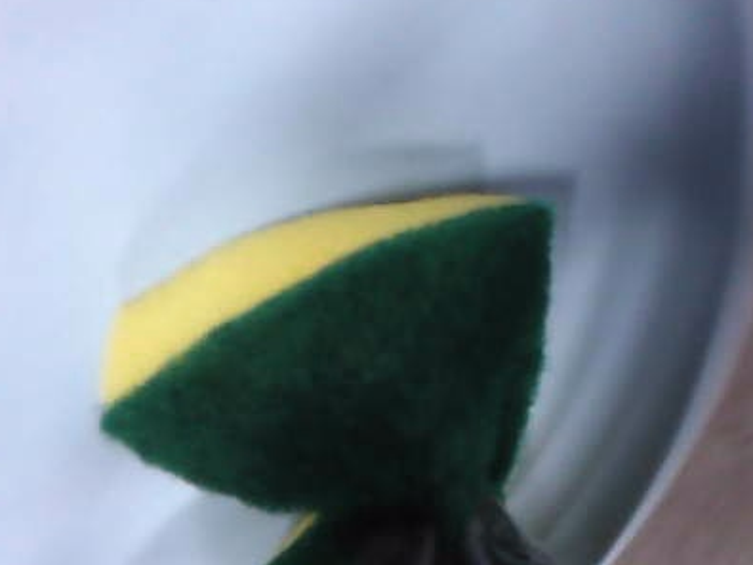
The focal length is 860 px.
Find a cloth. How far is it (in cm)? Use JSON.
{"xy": [361, 355], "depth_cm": 13.5}
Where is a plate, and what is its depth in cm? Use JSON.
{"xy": [18, 125], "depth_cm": 16.3}
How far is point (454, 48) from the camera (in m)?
0.174
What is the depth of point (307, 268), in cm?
15.7
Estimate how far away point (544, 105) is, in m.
0.180
